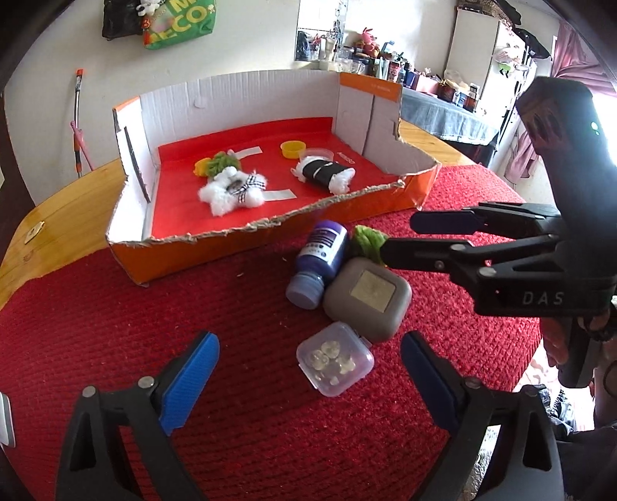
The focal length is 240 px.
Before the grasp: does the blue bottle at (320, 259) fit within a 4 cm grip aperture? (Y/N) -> Y
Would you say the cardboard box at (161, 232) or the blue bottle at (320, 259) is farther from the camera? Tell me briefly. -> The cardboard box.
